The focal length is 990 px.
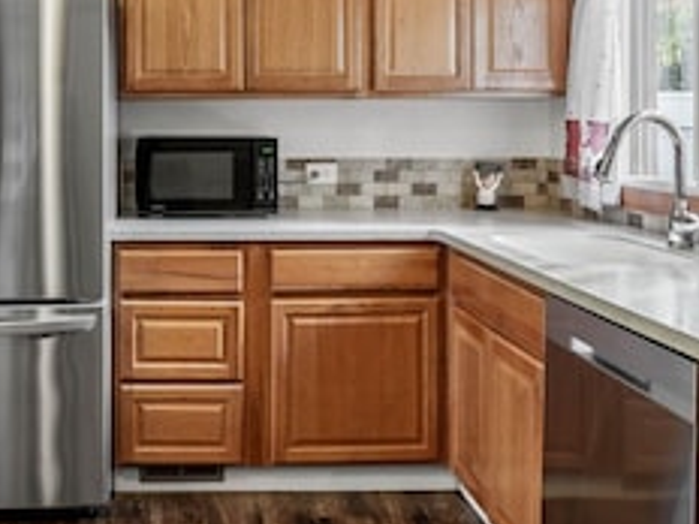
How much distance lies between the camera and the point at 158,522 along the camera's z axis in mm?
3288

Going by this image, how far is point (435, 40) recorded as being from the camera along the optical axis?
3781mm

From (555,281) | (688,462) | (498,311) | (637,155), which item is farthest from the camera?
(637,155)

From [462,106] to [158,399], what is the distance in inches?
68.5

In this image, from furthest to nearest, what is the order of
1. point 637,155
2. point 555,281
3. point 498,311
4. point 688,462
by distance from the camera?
point 637,155 → point 498,311 → point 555,281 → point 688,462

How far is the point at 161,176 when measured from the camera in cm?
360

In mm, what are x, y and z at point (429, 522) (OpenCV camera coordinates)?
(232, 818, 3415)

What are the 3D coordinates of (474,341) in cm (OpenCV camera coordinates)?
(37, 23, 323)

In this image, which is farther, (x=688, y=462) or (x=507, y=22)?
(x=507, y=22)

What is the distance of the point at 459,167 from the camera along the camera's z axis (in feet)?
13.9

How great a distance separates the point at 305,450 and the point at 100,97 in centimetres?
139

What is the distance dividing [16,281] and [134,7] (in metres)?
1.15

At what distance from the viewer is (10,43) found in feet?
9.75

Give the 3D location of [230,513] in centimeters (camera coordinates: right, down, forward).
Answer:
(-41, 82, 339)

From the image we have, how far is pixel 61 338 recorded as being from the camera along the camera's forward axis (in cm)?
316

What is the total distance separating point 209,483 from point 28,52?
5.30 feet

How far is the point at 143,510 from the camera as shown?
338 cm

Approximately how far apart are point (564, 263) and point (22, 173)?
5.35ft

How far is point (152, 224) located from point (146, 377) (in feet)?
1.72

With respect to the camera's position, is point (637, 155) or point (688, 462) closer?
point (688, 462)

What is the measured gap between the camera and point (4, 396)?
313 centimetres

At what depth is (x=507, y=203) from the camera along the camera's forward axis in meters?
4.27
